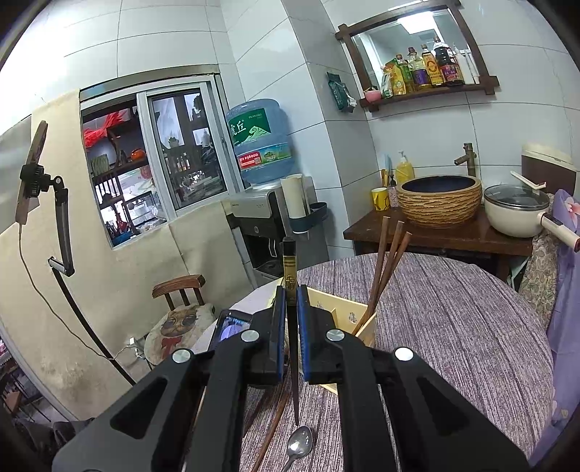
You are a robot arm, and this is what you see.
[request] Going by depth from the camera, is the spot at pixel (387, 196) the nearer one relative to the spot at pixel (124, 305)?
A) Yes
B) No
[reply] B)
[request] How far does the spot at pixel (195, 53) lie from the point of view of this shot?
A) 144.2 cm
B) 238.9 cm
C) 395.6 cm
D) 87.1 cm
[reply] D)
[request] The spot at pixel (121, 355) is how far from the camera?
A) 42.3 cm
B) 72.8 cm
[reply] B)
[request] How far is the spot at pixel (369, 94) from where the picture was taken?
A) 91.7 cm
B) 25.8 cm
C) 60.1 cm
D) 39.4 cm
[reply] A)
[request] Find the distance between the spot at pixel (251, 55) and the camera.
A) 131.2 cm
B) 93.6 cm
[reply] B)
